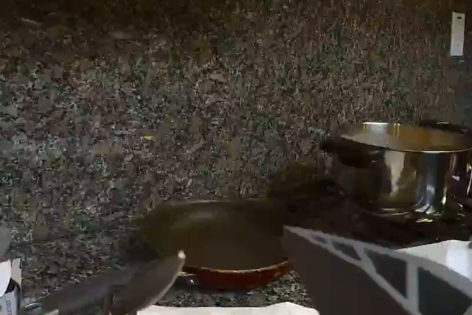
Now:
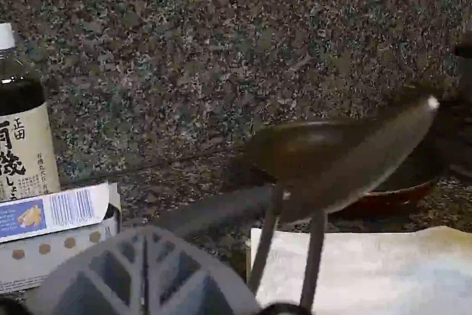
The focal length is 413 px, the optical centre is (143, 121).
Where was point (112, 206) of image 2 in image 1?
[13, 281]
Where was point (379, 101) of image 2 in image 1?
[266, 179]
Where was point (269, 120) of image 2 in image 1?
[167, 196]
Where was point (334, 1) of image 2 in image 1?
[227, 94]
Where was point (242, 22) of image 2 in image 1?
[144, 110]
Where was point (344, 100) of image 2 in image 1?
[234, 178]
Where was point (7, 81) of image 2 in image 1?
out of view
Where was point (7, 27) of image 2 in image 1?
out of view
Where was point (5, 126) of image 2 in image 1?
out of view
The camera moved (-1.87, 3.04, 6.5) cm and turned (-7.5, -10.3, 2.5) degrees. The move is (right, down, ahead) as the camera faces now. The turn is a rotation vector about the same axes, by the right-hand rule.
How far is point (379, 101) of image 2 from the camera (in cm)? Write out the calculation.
Same point in image 1: (266, 179)
Lens distortion: too large to triangulate
Estimated depth: about 63.3 cm
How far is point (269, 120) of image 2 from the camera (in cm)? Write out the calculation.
Same point in image 1: (167, 196)
Lens distortion: small
Without the rotation = (167, 196) rotated by (7.5, 10.3, -2.5) degrees = (244, 140)
Shift in x = 244 - 269 = -25 px
Pixels from centre = 244 - 143 = 101 px
Depth = (focal length * move right - pixels from centre * move ahead) / shift = (413 * (-1.87) - 101 * 6.5) / (-25) = (-772.31 - 656.5) / (-25) = -1428.81 / (-25) = 57.2 cm
